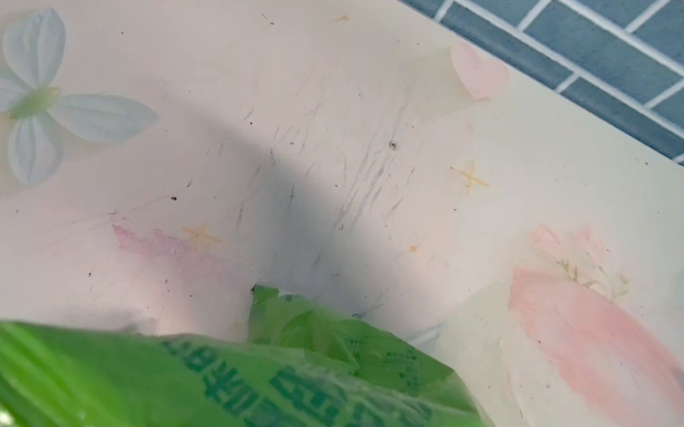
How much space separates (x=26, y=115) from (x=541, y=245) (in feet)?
1.12

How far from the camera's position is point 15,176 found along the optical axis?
237 millimetres

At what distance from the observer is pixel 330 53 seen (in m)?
0.34

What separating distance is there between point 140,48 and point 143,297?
155mm

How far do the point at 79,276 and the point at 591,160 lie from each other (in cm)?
37.1

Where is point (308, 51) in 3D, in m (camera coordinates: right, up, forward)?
(-0.027, 0.106, 0.334)

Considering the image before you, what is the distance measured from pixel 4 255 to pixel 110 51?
13.5cm

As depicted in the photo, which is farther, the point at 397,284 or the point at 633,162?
the point at 633,162

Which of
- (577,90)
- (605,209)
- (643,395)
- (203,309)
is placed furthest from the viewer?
(577,90)

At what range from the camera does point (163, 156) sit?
0.27 metres

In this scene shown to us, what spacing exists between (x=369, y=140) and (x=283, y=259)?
103 millimetres

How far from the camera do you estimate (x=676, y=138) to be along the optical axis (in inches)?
16.86

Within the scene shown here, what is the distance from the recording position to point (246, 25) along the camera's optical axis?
0.33 meters

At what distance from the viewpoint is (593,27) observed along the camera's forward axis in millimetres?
379

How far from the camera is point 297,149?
11.83 inches

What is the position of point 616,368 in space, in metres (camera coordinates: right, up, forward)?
(0.178, -0.097, 0.324)

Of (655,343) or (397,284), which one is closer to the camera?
(397,284)

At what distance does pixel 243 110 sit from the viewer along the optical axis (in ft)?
0.98

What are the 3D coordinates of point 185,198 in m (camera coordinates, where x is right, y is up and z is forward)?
(-0.094, 0.008, 0.263)

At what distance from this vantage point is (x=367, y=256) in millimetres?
288

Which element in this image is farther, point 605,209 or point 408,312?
point 605,209

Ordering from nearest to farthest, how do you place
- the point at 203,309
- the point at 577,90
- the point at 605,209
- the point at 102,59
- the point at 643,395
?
the point at 203,309 < the point at 102,59 < the point at 643,395 < the point at 605,209 < the point at 577,90

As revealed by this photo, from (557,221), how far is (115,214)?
0.30 m
